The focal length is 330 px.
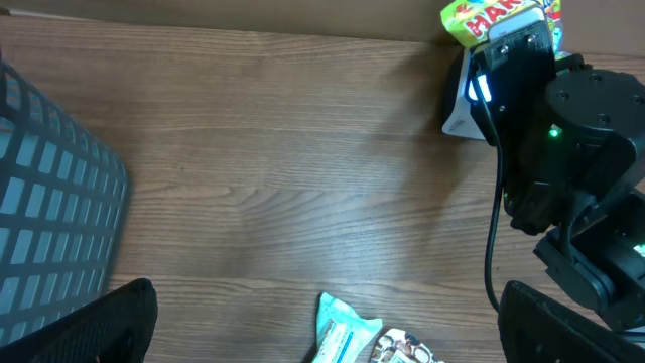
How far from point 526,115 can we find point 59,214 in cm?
42.3

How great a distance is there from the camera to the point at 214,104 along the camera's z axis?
488mm

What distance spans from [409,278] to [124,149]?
1.446ft

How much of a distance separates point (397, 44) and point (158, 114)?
0.386 meters

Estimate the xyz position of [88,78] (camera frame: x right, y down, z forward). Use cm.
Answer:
(-35.5, -15.7, 48.6)

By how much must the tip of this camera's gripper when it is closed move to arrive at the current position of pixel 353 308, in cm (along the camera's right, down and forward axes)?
(3.9, 13.3, 34.0)

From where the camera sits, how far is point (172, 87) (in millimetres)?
491

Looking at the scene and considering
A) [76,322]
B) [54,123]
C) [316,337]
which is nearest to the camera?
[76,322]

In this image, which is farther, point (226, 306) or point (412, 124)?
point (412, 124)

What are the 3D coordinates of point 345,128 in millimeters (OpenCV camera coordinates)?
(31, -81, 492)

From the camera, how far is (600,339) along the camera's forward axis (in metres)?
0.063

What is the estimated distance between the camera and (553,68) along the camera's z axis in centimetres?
27.6

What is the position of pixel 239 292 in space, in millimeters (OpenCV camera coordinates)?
(-112, 146, 431)

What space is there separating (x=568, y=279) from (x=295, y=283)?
0.302 meters

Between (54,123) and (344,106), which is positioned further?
(344,106)

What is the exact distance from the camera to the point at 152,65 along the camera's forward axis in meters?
0.497

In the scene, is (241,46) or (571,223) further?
(241,46)

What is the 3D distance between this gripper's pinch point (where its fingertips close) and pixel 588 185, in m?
0.222

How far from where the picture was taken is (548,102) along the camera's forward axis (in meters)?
0.211

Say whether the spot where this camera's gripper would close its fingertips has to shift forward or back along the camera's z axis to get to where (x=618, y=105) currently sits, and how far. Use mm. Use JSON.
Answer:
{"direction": "forward", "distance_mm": 102}

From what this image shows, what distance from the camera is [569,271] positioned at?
0.235 meters

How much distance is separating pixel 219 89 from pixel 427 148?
327 mm

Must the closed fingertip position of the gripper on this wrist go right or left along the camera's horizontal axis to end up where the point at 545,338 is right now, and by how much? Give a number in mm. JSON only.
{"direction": "right", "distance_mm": 49}

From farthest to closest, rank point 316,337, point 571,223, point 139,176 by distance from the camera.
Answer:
point 139,176, point 316,337, point 571,223

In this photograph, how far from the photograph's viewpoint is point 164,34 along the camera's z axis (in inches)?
20.06

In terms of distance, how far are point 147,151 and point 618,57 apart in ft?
2.519

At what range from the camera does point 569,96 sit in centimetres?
20.9
